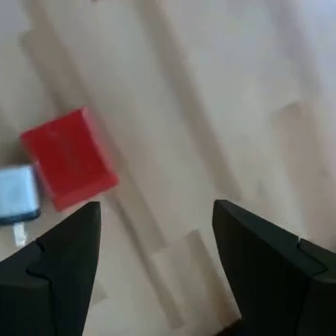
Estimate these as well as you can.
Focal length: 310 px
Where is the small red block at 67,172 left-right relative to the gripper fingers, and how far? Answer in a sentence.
The off-center distance of the small red block at 67,172 from the gripper centerline is 5.3 cm left.
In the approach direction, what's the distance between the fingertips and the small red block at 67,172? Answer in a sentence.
The small red block at 67,172 lies ahead of the gripper tips, along the gripper axis, by 8.1 cm.
